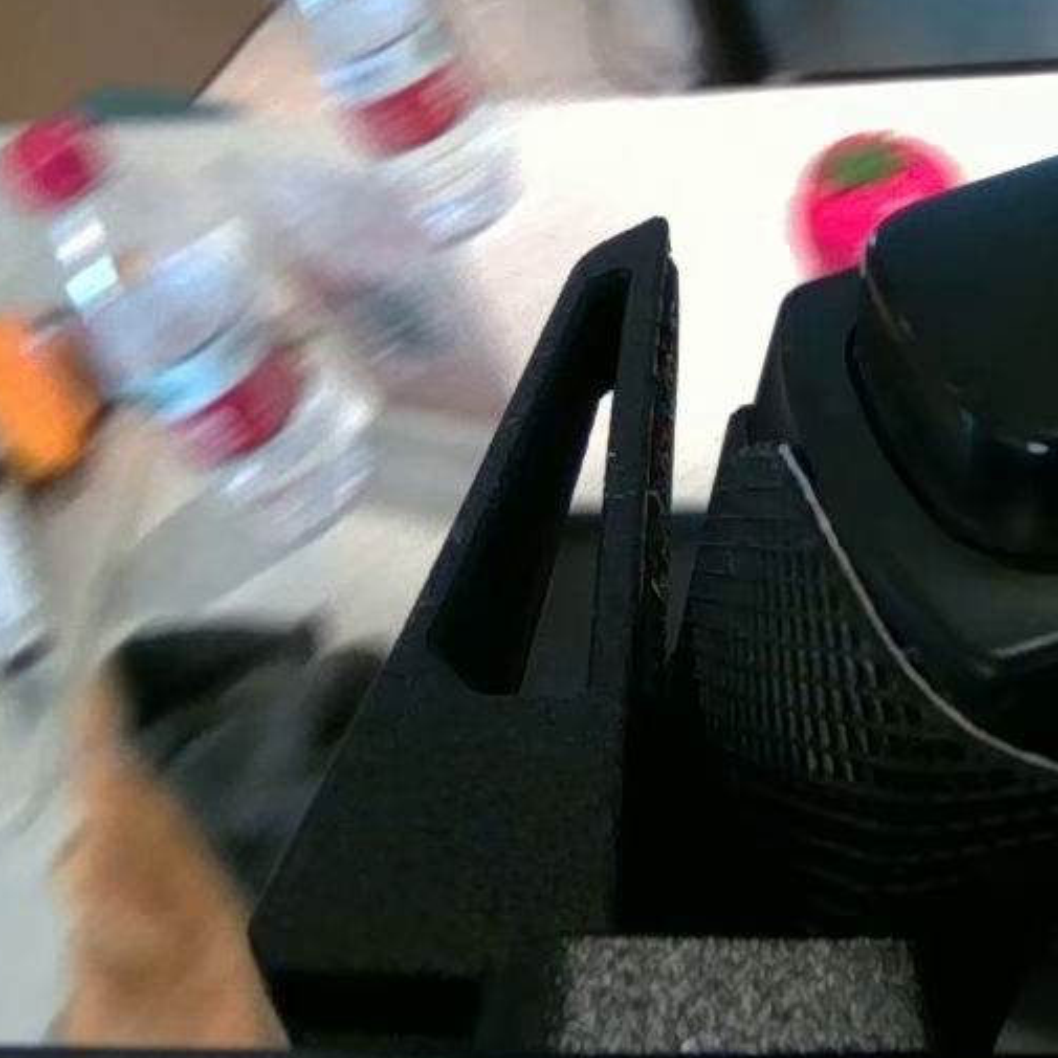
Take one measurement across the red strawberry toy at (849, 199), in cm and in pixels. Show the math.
Physical span: about 6.9 cm
Endpoints: (794, 244), (920, 143)
Apparent span = sqrt((920 - 794)^2 + (244 - 143)^2) = 161 px
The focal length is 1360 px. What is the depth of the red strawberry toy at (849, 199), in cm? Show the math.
Distance = focal length * physical span / apparent span = 1360 * 6.9 / 161 = 58.3 cm
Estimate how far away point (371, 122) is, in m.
0.677
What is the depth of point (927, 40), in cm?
209.6
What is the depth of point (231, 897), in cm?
46.3
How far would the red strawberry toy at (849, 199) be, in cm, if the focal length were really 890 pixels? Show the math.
Distance = focal length * physical span / apparent span = 890 * 6.9 / 161 = 38.1 cm
